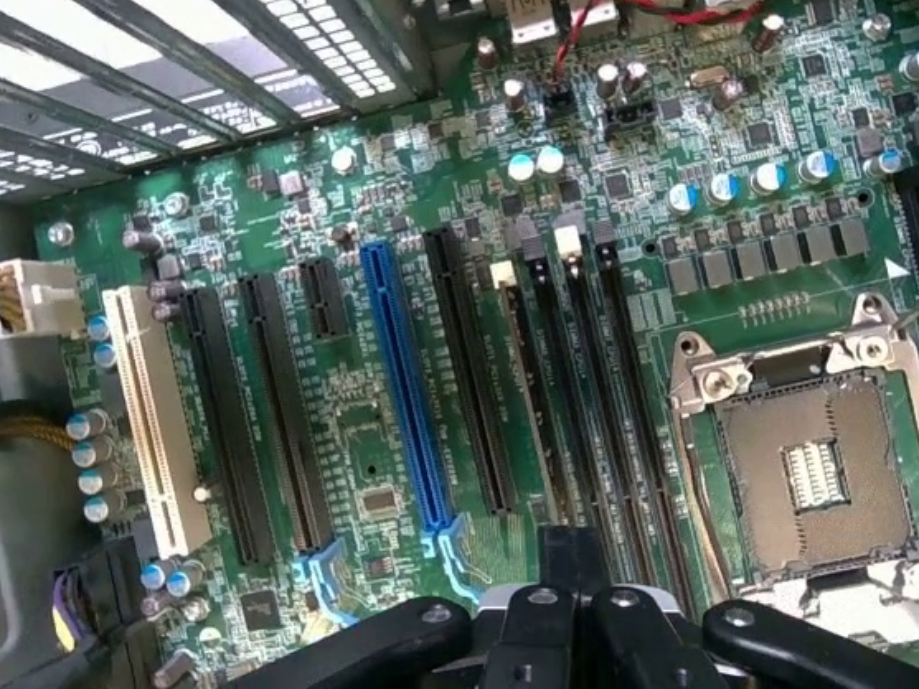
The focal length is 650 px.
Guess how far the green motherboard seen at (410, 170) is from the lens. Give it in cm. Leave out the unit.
21.0
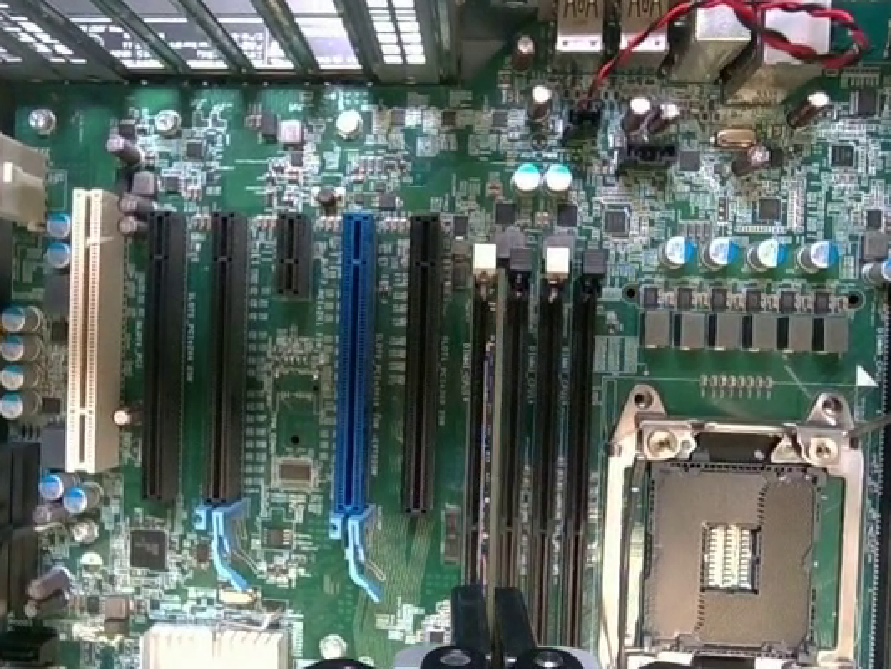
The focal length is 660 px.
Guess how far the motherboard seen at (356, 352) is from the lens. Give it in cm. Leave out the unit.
20.1
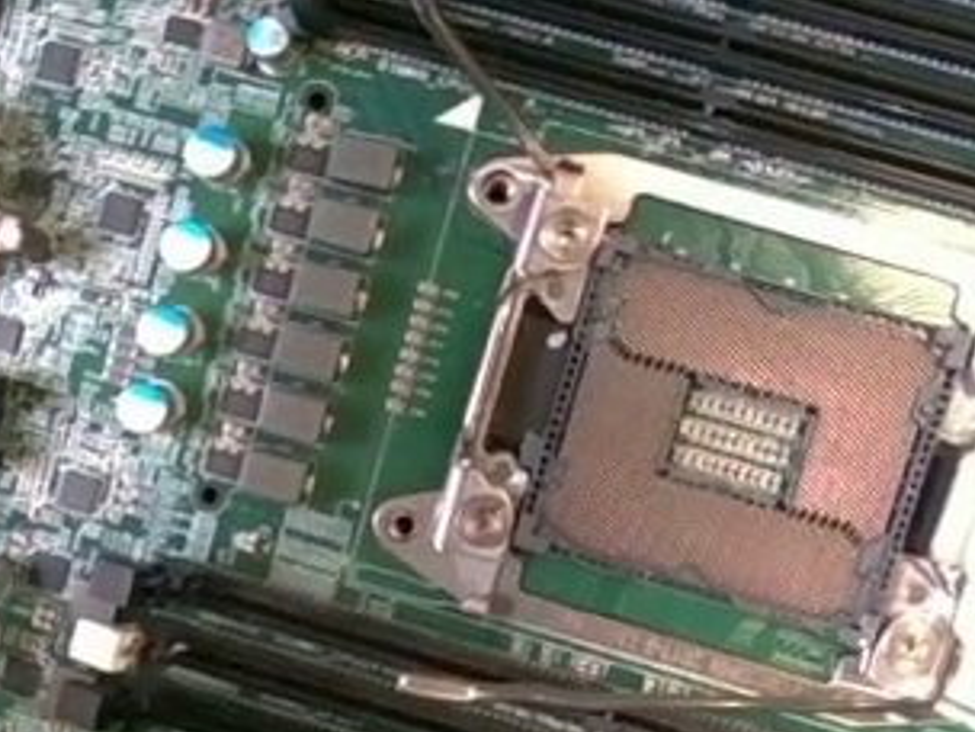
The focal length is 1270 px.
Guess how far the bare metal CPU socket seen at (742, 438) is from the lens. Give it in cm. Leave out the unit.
20.2
